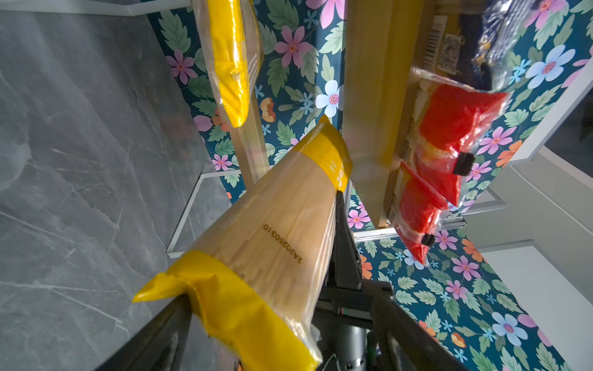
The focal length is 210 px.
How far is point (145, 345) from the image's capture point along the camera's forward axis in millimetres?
66

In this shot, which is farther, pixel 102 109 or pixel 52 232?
pixel 102 109

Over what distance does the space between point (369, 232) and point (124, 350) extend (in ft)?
3.167

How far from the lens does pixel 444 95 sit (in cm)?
16.2

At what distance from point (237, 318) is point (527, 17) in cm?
21.4

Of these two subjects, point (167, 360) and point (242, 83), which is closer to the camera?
point (167, 360)

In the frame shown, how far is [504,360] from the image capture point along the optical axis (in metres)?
0.620

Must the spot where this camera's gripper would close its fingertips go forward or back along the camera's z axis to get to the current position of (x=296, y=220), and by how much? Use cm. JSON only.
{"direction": "forward", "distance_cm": 3.5}

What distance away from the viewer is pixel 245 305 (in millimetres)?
84

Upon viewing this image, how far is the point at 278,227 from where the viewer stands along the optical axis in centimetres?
11.8

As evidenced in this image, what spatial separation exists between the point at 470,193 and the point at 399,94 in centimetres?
84.5

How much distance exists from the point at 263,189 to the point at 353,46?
0.936 ft

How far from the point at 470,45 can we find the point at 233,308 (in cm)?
20.0

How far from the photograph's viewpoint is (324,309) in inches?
7.10

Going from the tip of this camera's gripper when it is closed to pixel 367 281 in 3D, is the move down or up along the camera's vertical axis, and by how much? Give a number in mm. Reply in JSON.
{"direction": "down", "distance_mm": 24}

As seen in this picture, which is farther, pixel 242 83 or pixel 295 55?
pixel 295 55

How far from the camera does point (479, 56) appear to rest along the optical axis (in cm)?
13.3

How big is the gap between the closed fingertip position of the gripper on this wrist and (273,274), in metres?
0.014

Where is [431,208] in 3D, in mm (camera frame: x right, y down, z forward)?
(145, 19, 205)

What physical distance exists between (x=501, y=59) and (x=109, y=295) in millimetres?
380

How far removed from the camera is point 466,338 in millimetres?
665

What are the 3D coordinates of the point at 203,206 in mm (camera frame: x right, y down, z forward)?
(-184, 38, 474)

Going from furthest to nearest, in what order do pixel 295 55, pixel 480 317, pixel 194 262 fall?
pixel 480 317 > pixel 295 55 > pixel 194 262

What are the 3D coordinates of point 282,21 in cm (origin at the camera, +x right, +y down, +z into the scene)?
(-0.4, -30.8, 40.8)

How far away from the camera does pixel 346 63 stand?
344mm

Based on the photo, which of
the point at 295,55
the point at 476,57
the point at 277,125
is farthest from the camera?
the point at 277,125

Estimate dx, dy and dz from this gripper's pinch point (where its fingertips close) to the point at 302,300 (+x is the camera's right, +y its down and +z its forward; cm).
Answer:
(0.9, -0.1, 0.4)
